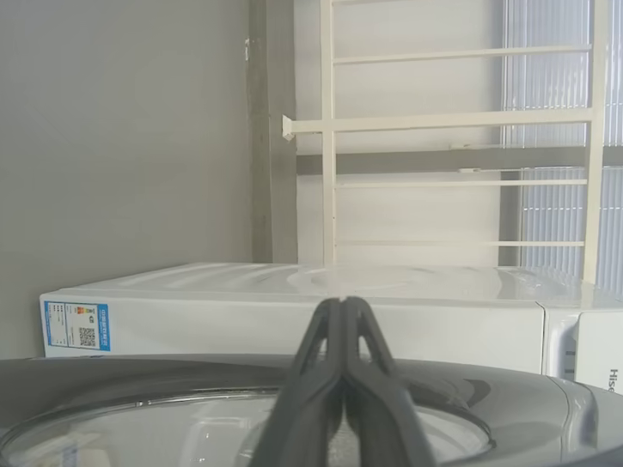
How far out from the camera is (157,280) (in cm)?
70.0

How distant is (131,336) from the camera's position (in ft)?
1.922

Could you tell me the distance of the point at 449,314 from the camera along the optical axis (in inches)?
18.25

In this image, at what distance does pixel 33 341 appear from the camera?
0.600 meters

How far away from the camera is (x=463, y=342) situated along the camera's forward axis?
461 mm

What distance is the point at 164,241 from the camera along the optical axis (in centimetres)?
84.5

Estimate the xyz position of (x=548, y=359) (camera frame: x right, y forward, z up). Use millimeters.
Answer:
(260, 436, -139)

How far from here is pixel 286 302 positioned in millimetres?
519

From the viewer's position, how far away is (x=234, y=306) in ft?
1.755

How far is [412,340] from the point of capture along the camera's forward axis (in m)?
0.473
